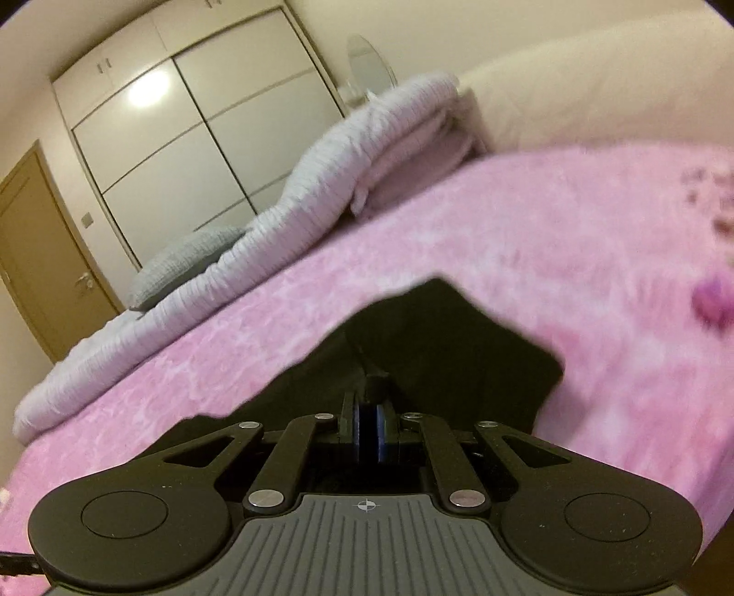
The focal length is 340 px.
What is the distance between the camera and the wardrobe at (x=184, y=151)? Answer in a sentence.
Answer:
The wardrobe at (x=184, y=151) sits 1.54 metres from the camera.
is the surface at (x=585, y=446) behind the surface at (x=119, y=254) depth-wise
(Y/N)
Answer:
N
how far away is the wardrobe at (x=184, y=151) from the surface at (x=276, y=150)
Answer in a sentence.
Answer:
The real-world distance between the surface at (x=276, y=150) and the wardrobe at (x=184, y=151) is approximately 0.53 metres.
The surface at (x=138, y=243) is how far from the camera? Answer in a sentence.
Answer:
The camera sees the surface at (x=138, y=243) at a depth of 1.58 metres.
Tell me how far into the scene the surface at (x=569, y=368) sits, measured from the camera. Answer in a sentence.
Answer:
The distance between the lens and the surface at (x=569, y=368) is 0.18 metres.
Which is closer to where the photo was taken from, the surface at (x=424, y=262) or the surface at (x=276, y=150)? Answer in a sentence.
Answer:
Comparing the surface at (x=424, y=262) and the surface at (x=276, y=150), the smaller distance from the camera belongs to the surface at (x=424, y=262).
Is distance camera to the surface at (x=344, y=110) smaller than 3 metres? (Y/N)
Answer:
Y
